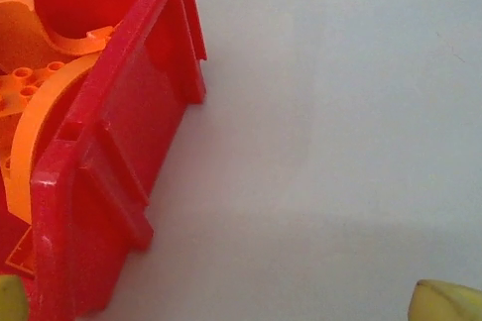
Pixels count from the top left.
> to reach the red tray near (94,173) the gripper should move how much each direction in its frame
Left by 37 millimeters, up by 15 millimeters, forward by 34 millimeters.
